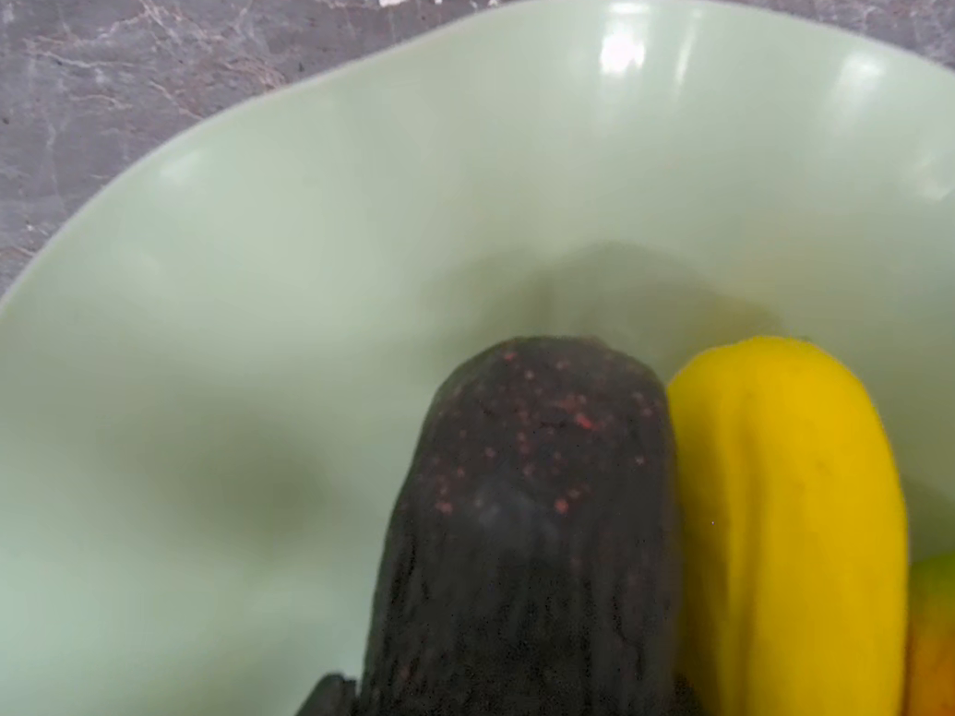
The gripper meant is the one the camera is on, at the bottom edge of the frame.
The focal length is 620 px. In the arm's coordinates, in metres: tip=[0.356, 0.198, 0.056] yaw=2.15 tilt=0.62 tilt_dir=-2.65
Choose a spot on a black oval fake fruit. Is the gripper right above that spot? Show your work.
Black oval fake fruit: at (517, 680)
Spot straight below the gripper: (500, 698)
Error right in the image ≈ 0.000 m
Error up in the image ≈ 0.011 m
Image right, in the arm's axes = (cos(yaw), sin(yaw)) = (cos(2.15), sin(2.15)) = (-0.547, 0.837)
Image up, in the arm's axes = (-sin(yaw), cos(yaw)) = (-0.837, -0.547)
Move = error right · image right + error up · image up = 0.000 · (-0.547, 0.837) + 0.011 · (-0.837, -0.547) = (-0.009, -0.006) m
New position = tip + move = (0.356, 0.198) + (-0.009, -0.006) = (0.347, 0.192) m
Length of the move = √((-0.009)² + (-0.006)²) = 0.011 m
Lined up (within 0.02 m)? 0.011 < 0.02, so yes
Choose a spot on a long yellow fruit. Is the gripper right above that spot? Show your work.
Long yellow fruit: at (793, 519)
Spot straight below the gripper: (500, 698)
Error right in the image ≈ 0.042 m
Error up in the image ≈ 0.025 m
Image right, in the arm's axes = (cos(yaw), sin(yaw)) = (cos(2.15), sin(2.15)) = (-0.547, 0.837)
Image up, in the arm's axes = (-sin(yaw), cos(yaw)) = (-0.837, -0.547)
Move = error right · image right + error up · image up = 0.042 · (-0.547, 0.837) + 0.025 · (-0.837, -0.547) = (-0.044, 0.021) m
New position = tip + move = (0.356, 0.198) + (-0.044, 0.021) = (0.312, 0.219) m
Length of the move = √((-0.044)² + 0.021²) = 0.049 m
Lined up (within 0.02 m)? 0.049 ≥ 0.02, so no
